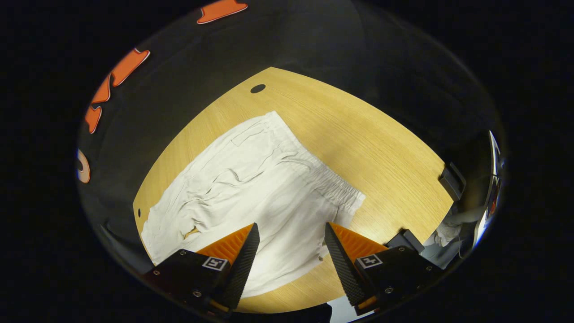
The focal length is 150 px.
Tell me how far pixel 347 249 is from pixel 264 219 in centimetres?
15.8

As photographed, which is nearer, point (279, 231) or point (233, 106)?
point (279, 231)

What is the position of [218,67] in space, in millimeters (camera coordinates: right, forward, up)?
(-254, 361, 405)

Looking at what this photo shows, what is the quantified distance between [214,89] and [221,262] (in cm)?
60.2

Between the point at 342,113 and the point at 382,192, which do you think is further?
the point at 342,113

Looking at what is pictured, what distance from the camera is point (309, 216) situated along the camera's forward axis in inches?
7.95

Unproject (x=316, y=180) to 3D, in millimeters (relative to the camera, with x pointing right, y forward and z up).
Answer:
(47, 229, -28)

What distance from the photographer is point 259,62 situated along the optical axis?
44.1 centimetres

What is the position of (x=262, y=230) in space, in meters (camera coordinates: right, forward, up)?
(-0.042, 0.208, -0.120)

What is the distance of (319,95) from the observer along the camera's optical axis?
0.329 m

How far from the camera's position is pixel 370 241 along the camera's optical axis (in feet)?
0.295

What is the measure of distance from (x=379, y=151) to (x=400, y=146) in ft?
0.179

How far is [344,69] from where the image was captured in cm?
48.5

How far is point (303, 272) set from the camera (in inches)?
6.40

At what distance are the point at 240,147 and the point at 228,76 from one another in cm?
39.0

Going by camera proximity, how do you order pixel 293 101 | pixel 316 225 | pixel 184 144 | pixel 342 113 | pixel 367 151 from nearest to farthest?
pixel 316 225
pixel 367 151
pixel 342 113
pixel 293 101
pixel 184 144

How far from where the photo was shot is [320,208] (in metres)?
0.204

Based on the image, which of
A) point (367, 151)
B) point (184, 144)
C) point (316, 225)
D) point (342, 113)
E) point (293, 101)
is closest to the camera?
point (316, 225)

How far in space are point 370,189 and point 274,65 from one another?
640 millimetres

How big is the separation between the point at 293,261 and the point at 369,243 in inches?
5.48

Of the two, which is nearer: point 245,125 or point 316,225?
point 316,225

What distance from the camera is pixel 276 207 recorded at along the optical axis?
0.729 feet

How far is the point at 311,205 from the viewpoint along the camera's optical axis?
0.210m
